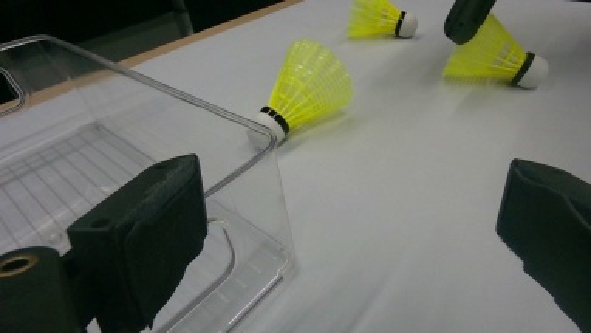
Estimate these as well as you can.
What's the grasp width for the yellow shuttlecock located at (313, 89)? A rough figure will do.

Side to side, the width of the yellow shuttlecock located at (313, 89) is about 52 mm.

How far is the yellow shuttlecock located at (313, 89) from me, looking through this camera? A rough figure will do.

The yellow shuttlecock located at (313, 89) has a depth from the camera of 253 mm.

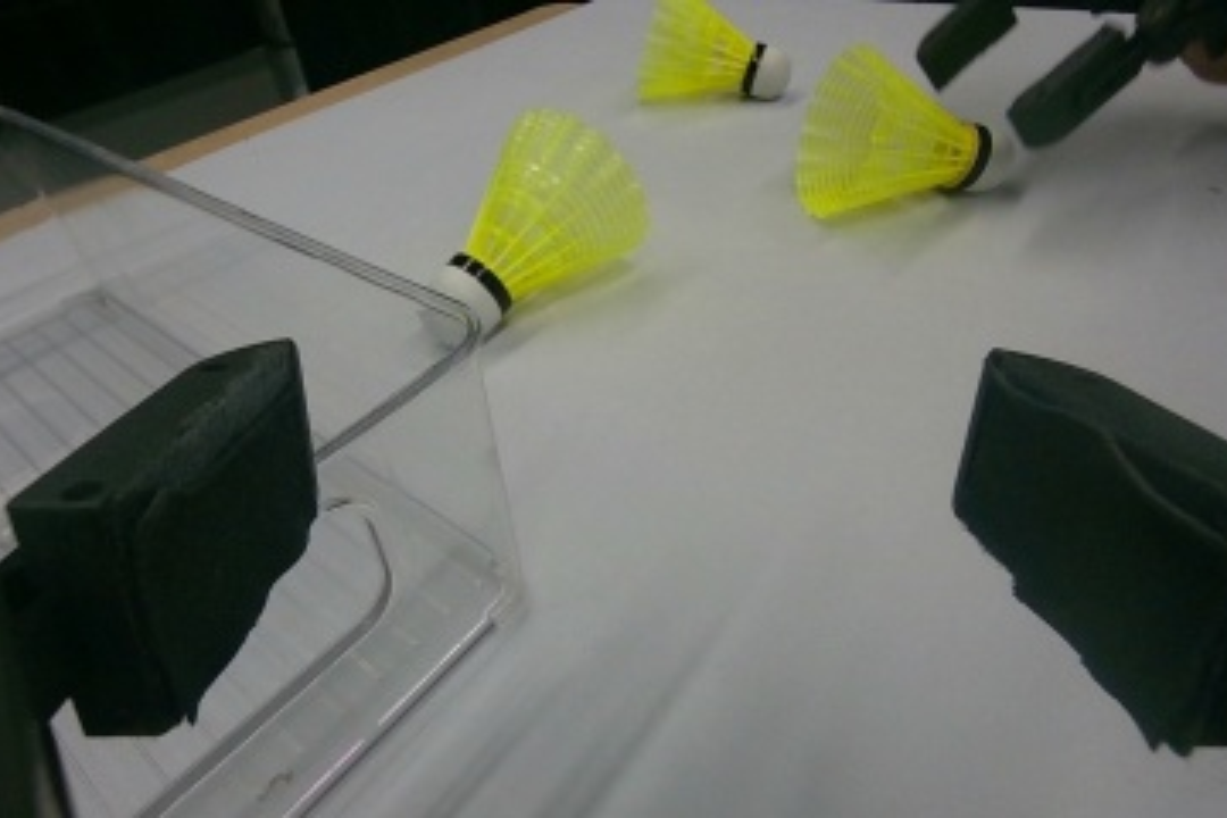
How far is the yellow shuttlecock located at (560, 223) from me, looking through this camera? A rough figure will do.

The yellow shuttlecock located at (560, 223) has a depth from the camera of 257 mm.

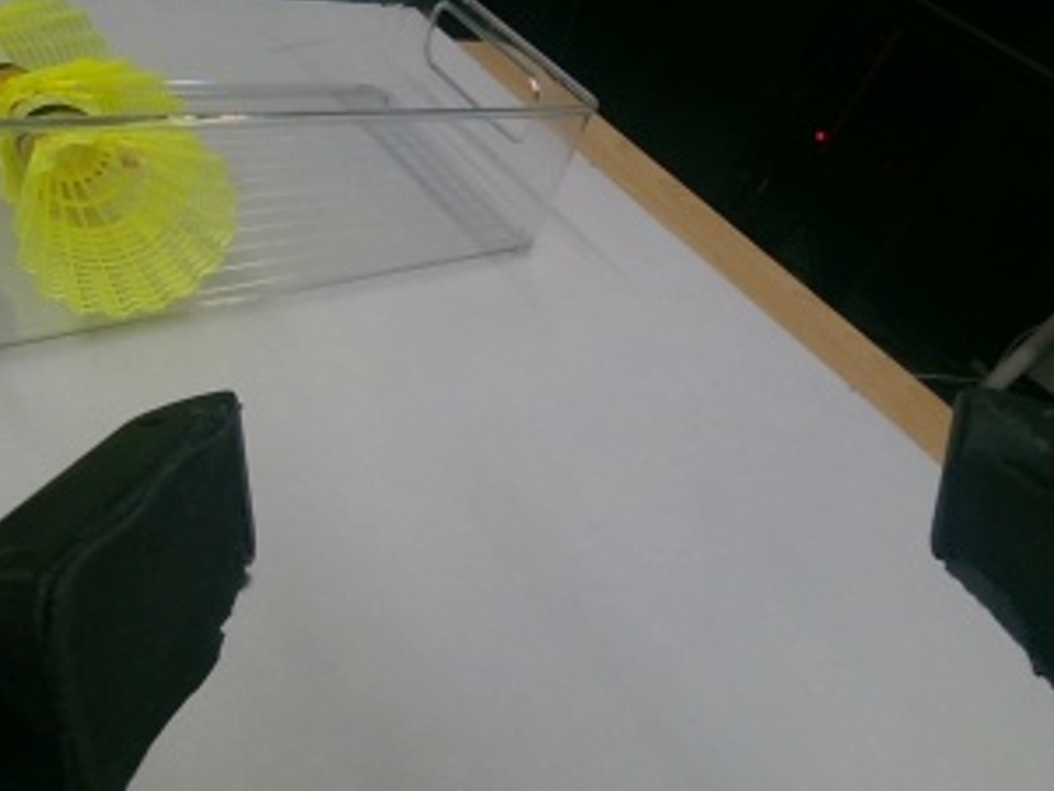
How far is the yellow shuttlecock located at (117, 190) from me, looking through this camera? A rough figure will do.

The yellow shuttlecock located at (117, 190) has a depth from the camera of 216 mm.

